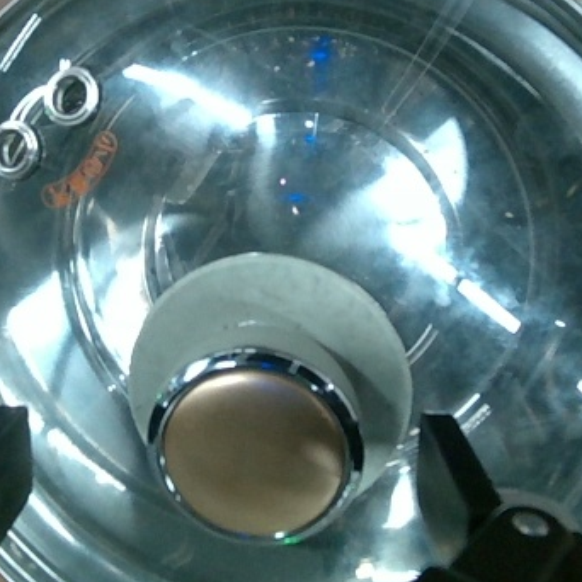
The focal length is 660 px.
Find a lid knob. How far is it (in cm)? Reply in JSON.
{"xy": [254, 443], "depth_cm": 12.9}
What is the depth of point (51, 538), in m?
0.212
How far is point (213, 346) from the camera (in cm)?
13.5
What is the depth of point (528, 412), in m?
0.201
